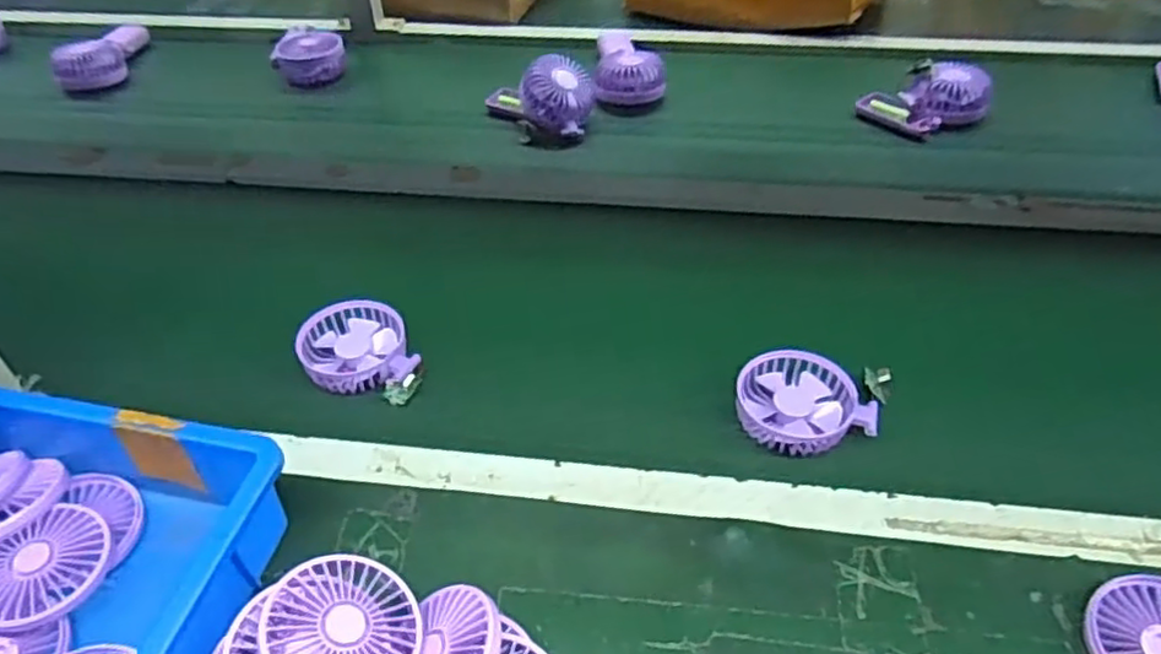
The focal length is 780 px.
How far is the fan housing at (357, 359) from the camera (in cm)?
66.6
